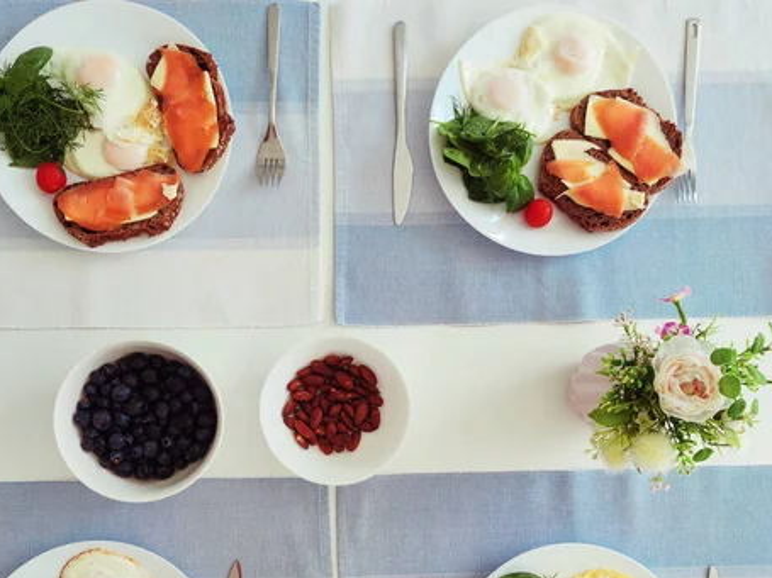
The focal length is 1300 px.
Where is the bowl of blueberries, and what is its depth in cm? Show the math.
Location: (138, 421)
Opposite edges: (55, 421), (221, 422)
Apparent size = √((221 − 55)² + (422 − 421)²) = 166 px
Real size ≈ 16.7 cm
Depth = focal length × real size ÷ apparent size = 1300 × 16.7 ÷ 166 = 130.8 cm
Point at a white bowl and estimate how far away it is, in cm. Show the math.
Location: (89, 460)
Opposite edges: (77, 363), (168, 495)
Apparent size = √((168 − 77)² + (495 − 363)²) = 160 px
Real size ≈ 16.1 cm
Depth = focal length × real size ÷ apparent size = 1300 × 16.1 ÷ 160 = 130.8 cm
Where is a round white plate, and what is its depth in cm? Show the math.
Location: (497, 216)
Opposite edges: (503, 244), (564, 7)
Apparent size = √((564 − 503)² + (244 − 7)²) = 245 px
Real size ≈ 26.1 cm
Depth = focal length × real size ÷ apparent size = 1300 × 26.1 ÷ 245 = 138.5 cm
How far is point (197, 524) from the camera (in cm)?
140.2
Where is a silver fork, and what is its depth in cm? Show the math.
Location: (689, 112)
Opposite edges: (688, 202), (693, 19)
Apparent size = √((693 − 688)² + (202 − 19)²) = 183 px
Real size ≈ 20.0 cm
Depth = focal length × real size ÷ apparent size = 1300 × 20.0 ÷ 183 = 142.1 cm
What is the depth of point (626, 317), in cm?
141.4
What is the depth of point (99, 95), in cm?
135.3
